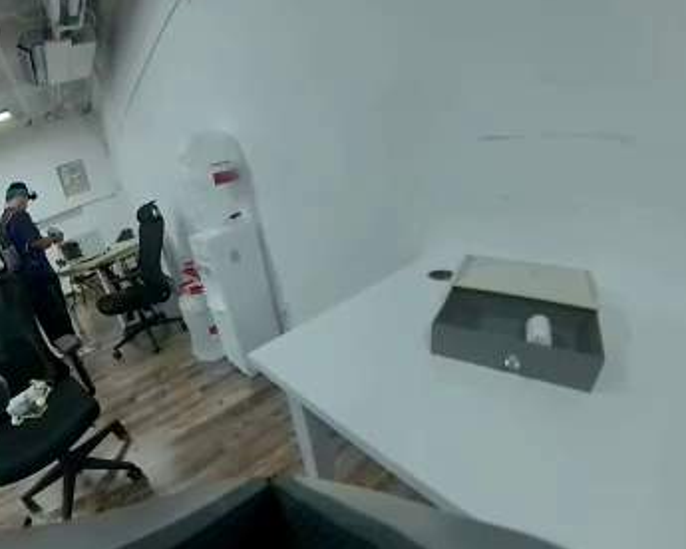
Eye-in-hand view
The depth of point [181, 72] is 138.6 cm.
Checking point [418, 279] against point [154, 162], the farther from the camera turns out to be point [154, 162].
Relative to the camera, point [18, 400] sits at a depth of 69.6 cm.
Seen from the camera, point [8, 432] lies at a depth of 56.8 cm.
